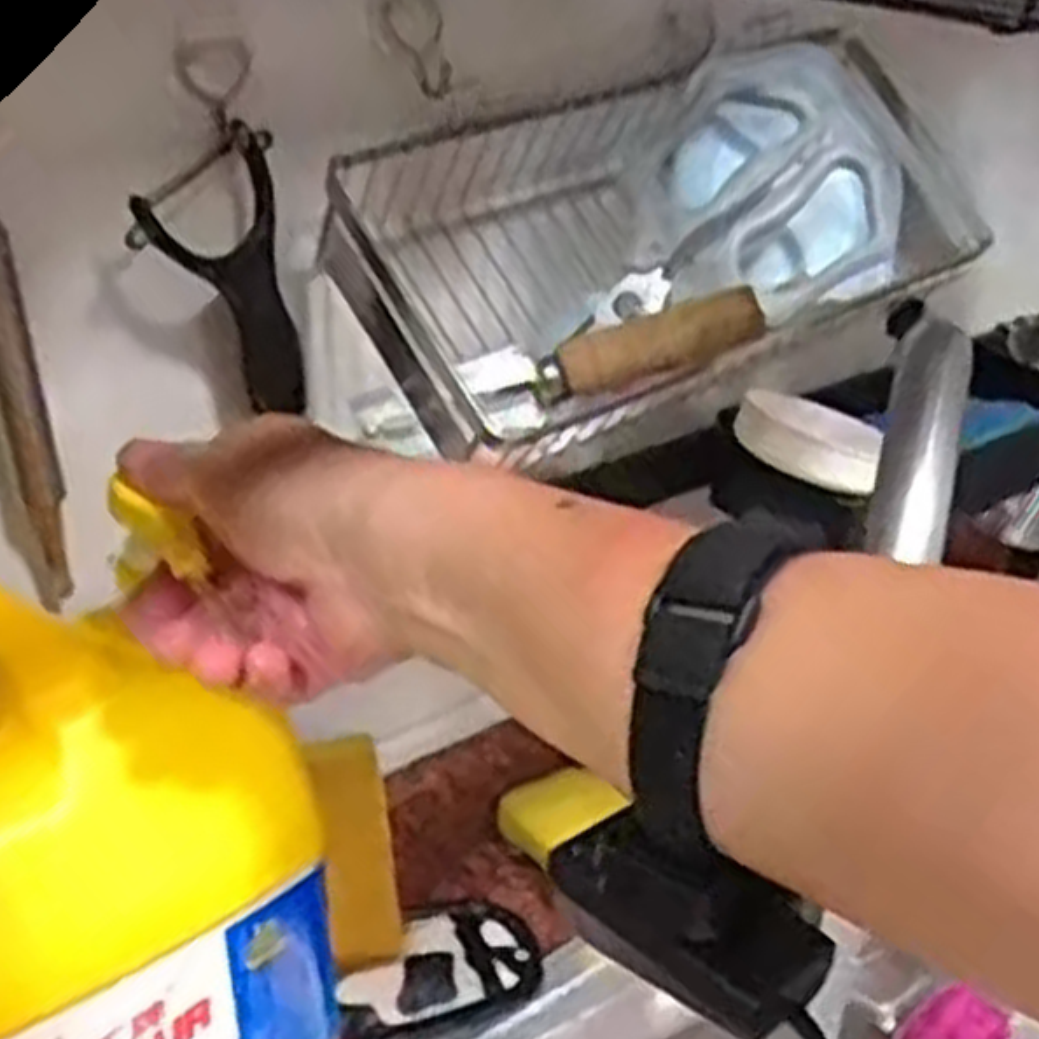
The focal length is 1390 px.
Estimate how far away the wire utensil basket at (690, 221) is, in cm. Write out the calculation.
Opposite edges: (351, 411), (987, 229)
Real size ≈ 28.2 cm
Size in pixels = √((987 − 351)² + (411 − 229)²) = 662 px
Depth = focal length × real size / size in pixels = 1390 × 28.2 / 662 = 59.2 cm
